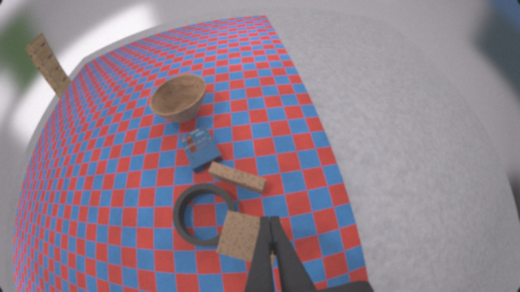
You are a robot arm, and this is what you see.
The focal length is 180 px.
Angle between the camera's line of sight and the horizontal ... 58°
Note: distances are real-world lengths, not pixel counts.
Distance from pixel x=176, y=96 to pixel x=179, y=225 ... 27.5 centimetres
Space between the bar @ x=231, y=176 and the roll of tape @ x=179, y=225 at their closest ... 1.7 centimetres
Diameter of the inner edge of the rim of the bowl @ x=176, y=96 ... 11.2 centimetres
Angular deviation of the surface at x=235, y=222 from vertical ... 90°
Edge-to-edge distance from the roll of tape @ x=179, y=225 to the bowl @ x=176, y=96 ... 12.7 centimetres
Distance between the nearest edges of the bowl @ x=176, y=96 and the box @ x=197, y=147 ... 3.0 centimetres
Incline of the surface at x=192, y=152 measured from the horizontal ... 0°
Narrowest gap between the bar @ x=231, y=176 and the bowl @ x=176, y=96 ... 10.3 centimetres
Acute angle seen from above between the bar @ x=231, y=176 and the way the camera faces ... 70°
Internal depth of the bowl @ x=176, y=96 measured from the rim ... 5.5 centimetres
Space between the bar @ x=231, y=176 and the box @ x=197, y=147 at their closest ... 0.6 centimetres
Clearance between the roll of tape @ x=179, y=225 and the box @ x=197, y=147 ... 2.9 centimetres
